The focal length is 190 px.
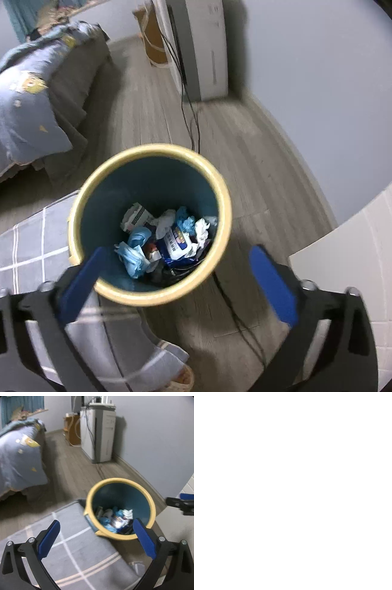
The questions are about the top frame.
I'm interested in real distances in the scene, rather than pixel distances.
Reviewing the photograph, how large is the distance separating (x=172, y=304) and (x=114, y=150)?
2.019 ft

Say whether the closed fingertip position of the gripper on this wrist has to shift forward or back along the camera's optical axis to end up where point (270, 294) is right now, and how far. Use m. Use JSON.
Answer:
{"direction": "back", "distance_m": 0.046}

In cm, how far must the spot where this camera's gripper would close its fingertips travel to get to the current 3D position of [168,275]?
28.5

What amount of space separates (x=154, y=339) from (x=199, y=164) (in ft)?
1.17

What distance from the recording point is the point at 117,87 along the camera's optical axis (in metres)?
1.01

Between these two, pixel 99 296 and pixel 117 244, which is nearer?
pixel 99 296

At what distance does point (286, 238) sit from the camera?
47.5 centimetres

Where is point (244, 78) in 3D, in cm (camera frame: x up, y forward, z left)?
(51.9, 68.2, -22.7)

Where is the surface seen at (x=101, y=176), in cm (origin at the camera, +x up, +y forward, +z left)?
(3.6, 30.4, 17.0)

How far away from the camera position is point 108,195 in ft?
1.09

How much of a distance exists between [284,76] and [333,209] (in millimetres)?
406

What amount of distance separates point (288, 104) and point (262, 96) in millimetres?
174

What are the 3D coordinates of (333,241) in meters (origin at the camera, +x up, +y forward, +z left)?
(-0.076, 0.247, -0.240)

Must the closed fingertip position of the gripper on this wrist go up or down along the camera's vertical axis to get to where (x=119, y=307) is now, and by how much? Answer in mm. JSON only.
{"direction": "down", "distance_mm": 163}

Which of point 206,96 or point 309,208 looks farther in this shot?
point 206,96

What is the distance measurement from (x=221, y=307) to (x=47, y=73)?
3.202 ft

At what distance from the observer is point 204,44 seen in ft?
1.86

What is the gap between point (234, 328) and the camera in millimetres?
374

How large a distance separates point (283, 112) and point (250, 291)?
1.792 feet

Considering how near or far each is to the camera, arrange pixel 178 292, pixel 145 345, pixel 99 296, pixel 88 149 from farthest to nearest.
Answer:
pixel 88 149, pixel 145 345, pixel 99 296, pixel 178 292

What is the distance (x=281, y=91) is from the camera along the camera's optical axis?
1.576 ft

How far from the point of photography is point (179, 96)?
84.8 centimetres

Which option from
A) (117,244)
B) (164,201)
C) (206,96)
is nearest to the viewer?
(117,244)

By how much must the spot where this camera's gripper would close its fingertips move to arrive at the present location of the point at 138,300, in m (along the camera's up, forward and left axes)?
(-0.092, 0.067, 0.056)

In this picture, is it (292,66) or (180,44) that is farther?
(180,44)

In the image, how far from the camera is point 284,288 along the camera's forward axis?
0.07 m

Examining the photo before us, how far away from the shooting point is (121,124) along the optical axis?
0.78 metres
